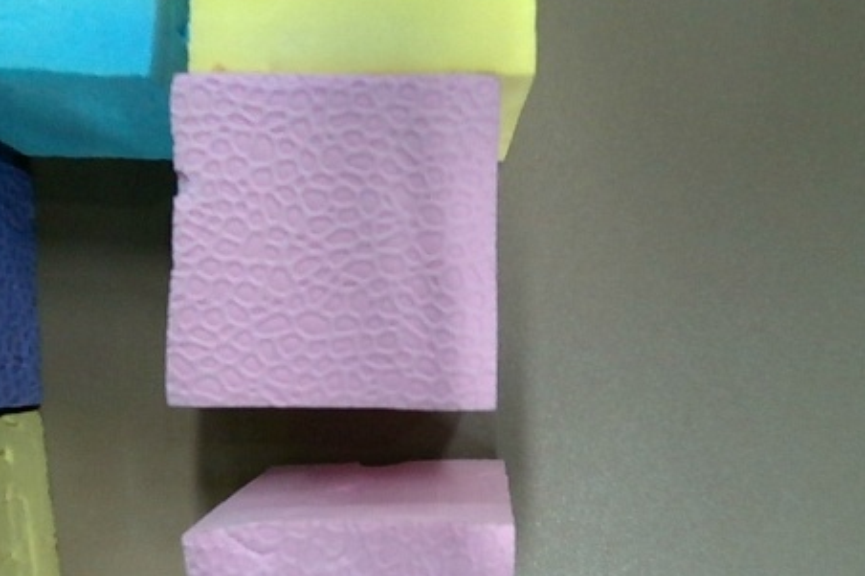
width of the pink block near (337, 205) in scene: 0.058 metres.
